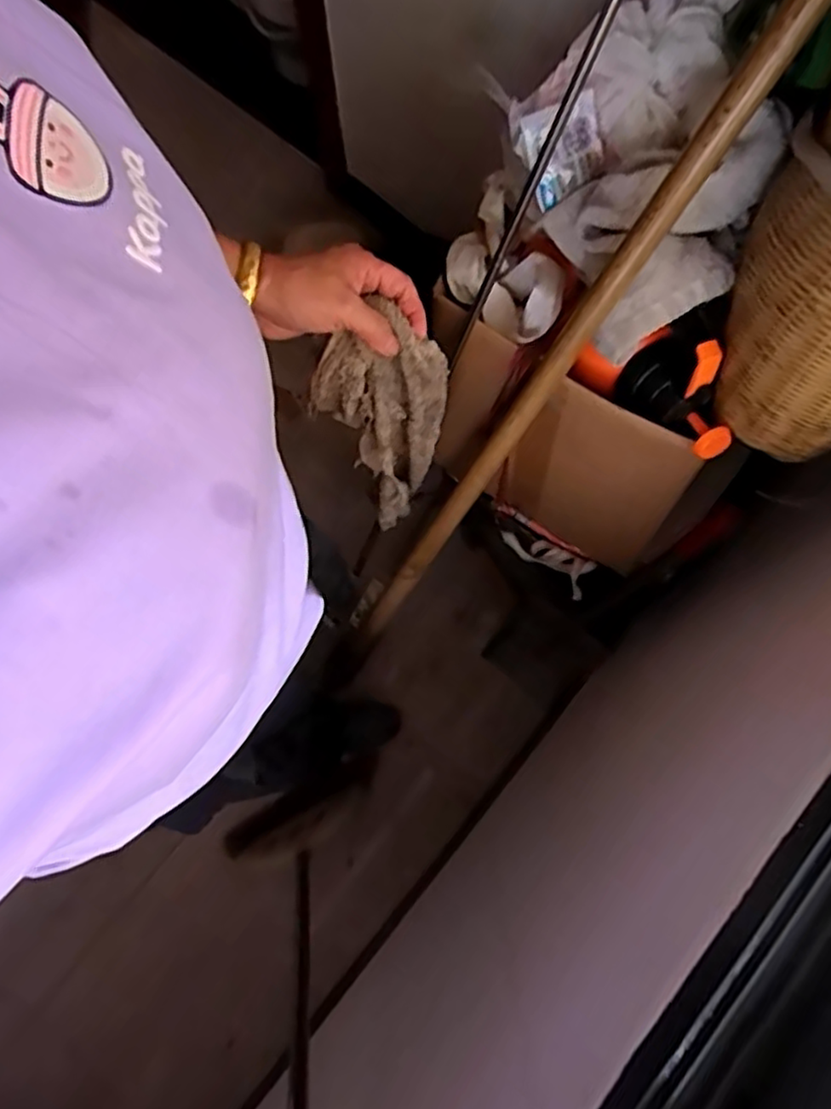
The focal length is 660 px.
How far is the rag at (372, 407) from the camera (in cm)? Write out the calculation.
Edge pixels: (382, 296), (382, 531)
True span ≈ 23.4 cm
Span in pixels = 531 - 296 = 235 px
Distance = focal length · true span / span in pixels = 660 · 23.4 / 235 = 65.7 cm
